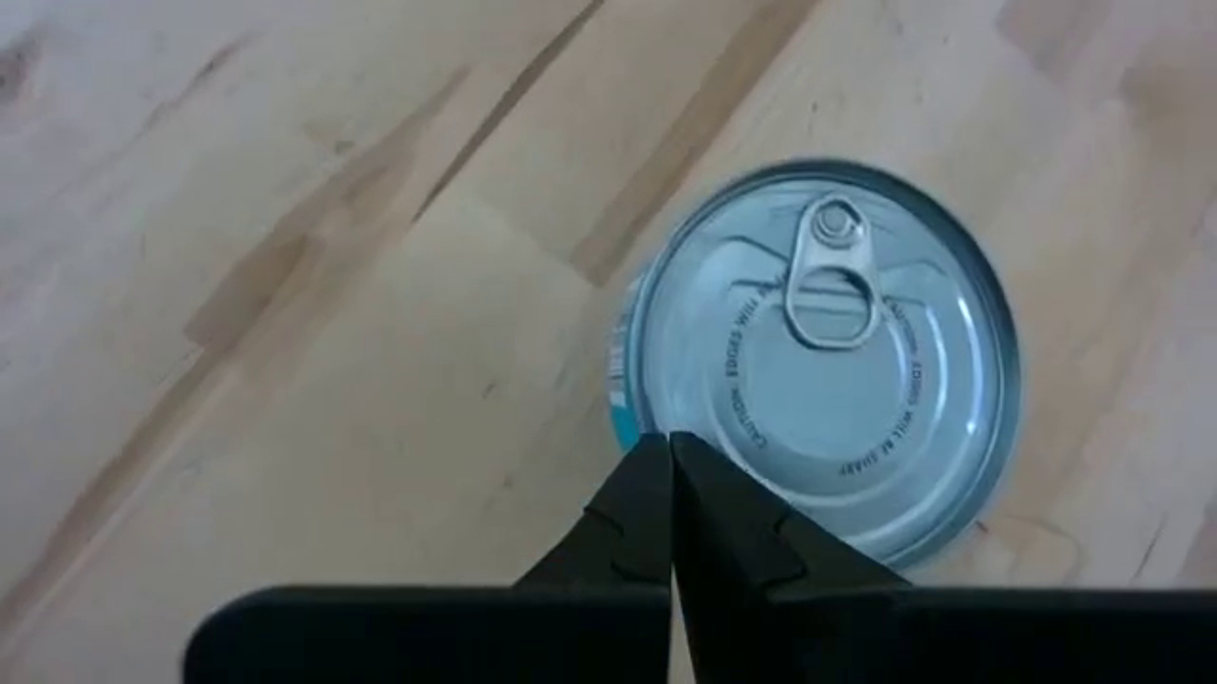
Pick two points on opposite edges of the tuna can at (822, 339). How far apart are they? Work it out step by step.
Real size ≈ 9.0 cm
Opposite edges: (652, 263), (1016, 427)
Apparent size = √((1016 - 652)² + (427 - 263)²) = 399 px
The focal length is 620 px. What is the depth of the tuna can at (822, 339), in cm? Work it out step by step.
Distance = focal length · real size / apparent size = 620 · 9.0 / 399 = 14.0 cm
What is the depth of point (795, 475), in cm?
13.0
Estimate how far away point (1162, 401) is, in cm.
17.7
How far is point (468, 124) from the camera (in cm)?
14.6
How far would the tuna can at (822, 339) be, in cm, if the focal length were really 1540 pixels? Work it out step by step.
Distance = focal length · real size / apparent size = 1540 · 9.0 / 399 = 34.7 cm
